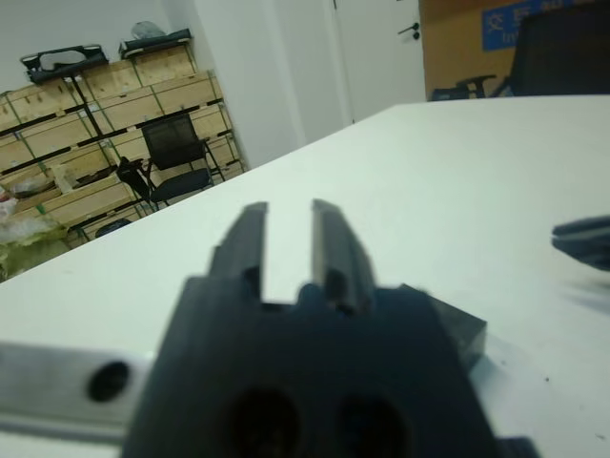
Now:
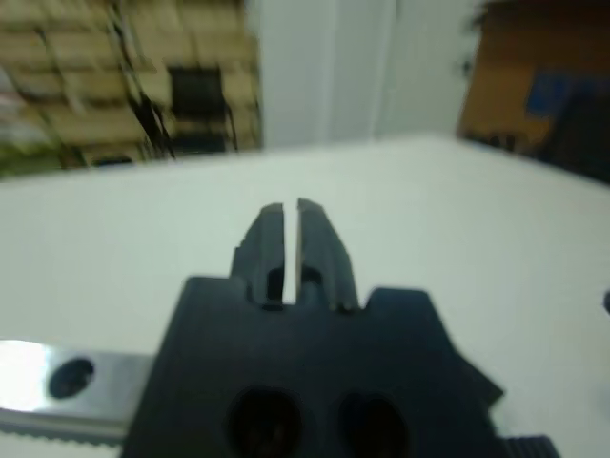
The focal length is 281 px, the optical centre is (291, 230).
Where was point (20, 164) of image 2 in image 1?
[31, 258]
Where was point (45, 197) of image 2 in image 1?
[45, 280]
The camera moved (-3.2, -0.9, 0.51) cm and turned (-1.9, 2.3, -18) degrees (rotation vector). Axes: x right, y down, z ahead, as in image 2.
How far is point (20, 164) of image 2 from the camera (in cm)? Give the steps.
In image 1: (31, 258)
Lens distortion: small
With the camera's turn undone = (31, 258) rotated by (1.9, -2.3, 18) degrees = (15, 163)
Parallax in x = 15 - 20 = -5 px, too small to triangulate
Depth by eye ≈ 210.2 cm
